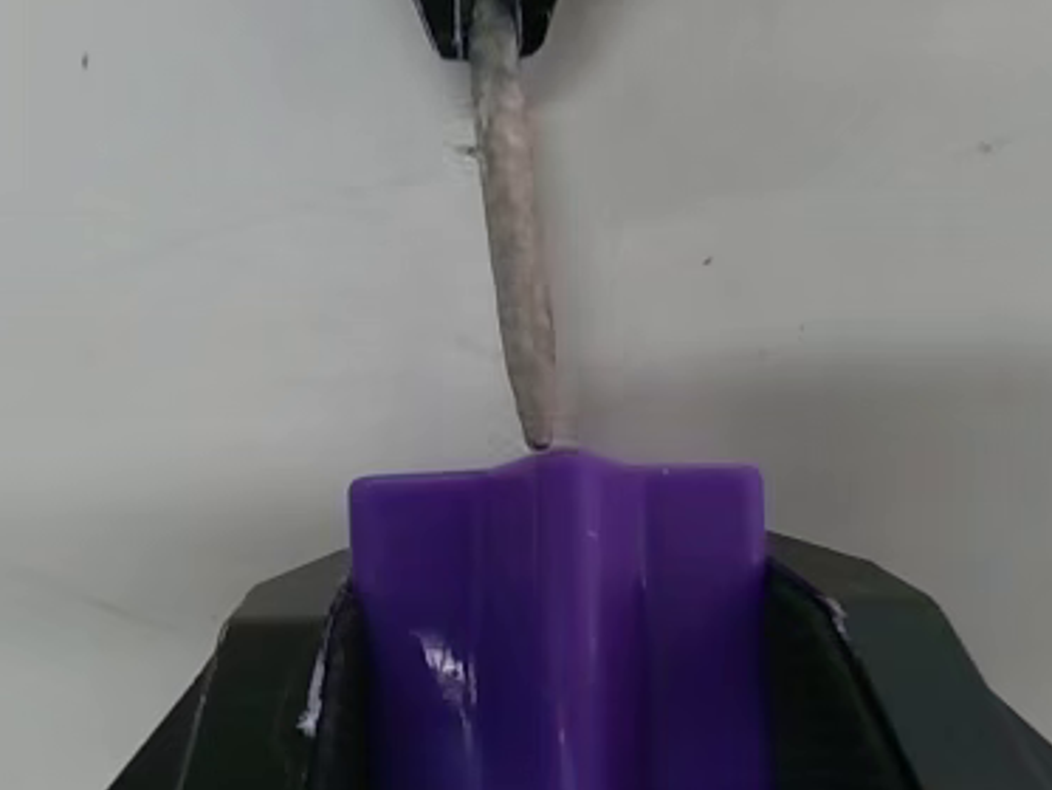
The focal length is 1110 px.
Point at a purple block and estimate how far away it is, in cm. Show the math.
Location: (557, 647)
Endpoints: (372, 665), (758, 660)
Size in pixels = √((758 − 372)² + (665 − 660)²) = 386 px
Physical size ≈ 2.9 cm
Depth = focal length × physical size / size in pixels = 1110 × 2.9 / 386 = 8.3 cm
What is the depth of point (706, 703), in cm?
8.1
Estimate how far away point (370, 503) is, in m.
0.09
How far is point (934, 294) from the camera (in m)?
0.10
